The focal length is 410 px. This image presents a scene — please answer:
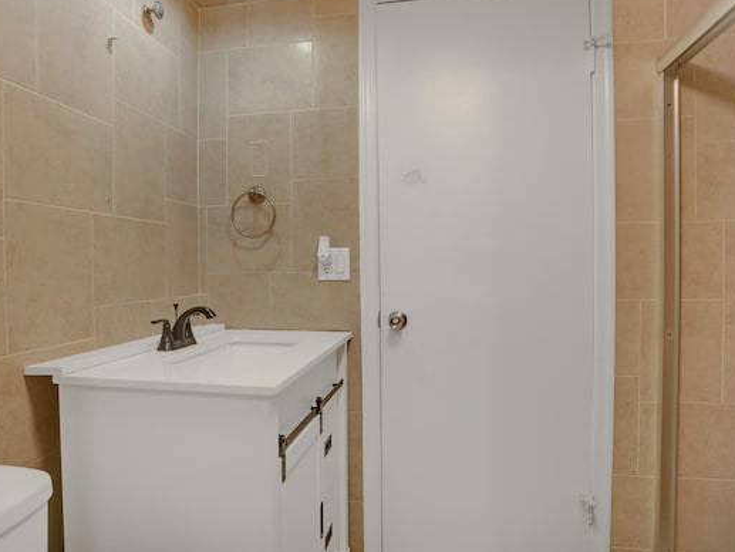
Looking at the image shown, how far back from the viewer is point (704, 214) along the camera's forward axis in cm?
142

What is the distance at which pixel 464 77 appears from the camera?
1.60m

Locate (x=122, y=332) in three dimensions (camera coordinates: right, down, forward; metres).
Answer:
(-0.79, 0.18, 1.34)

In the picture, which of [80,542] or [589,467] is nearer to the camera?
[80,542]

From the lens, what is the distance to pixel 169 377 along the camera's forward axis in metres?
1.01

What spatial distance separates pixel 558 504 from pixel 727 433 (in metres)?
0.62

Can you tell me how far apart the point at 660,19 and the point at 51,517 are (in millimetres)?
2482

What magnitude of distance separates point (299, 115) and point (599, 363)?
153 cm

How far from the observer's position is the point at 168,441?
99cm

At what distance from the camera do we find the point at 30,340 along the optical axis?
3.41 ft

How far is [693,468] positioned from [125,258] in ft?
6.84

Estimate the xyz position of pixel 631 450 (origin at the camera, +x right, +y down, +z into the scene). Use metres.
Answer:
(0.98, 0.64, 1.54)

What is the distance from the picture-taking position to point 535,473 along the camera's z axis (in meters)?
1.59

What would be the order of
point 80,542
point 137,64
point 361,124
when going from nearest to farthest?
point 80,542 → point 137,64 → point 361,124

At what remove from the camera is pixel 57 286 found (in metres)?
1.11

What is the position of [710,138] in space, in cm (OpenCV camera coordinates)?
(115, -46, 138)

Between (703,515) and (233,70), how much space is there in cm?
245

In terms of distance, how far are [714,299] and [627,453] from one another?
0.63 meters

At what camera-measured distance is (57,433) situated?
1122mm

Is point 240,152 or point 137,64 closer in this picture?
point 137,64

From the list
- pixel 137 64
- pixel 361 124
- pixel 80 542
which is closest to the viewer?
pixel 80 542

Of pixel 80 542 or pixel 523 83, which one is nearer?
pixel 80 542

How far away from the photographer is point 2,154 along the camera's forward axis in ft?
3.16
